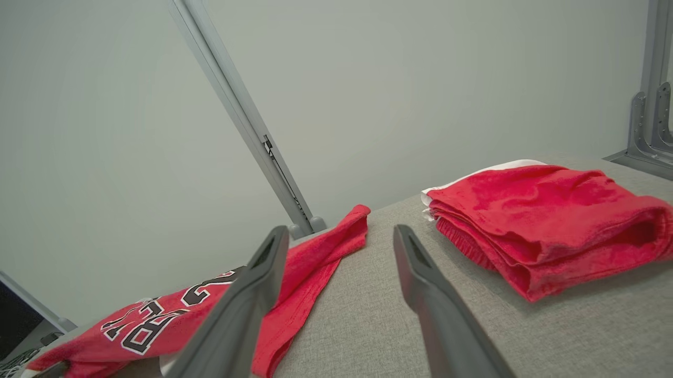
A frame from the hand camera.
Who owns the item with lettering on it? The photo does not show who owns that item, so I cannot tell.
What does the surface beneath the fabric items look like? It is a flat, greyish surface with a fine, speckled texture.
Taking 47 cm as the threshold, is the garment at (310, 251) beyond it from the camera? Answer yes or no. no
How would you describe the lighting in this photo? Even and fairly soft
